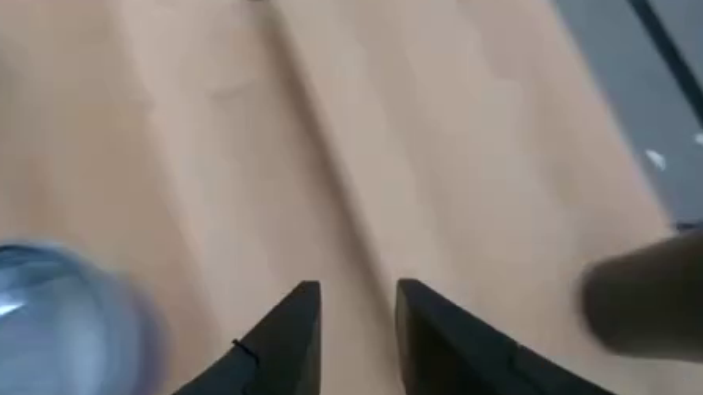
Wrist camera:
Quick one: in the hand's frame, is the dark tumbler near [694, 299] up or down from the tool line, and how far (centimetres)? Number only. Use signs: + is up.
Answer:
-5.9
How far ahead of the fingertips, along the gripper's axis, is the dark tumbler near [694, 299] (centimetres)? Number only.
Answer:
9.9
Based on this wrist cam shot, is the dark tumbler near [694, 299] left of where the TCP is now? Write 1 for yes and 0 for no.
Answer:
0
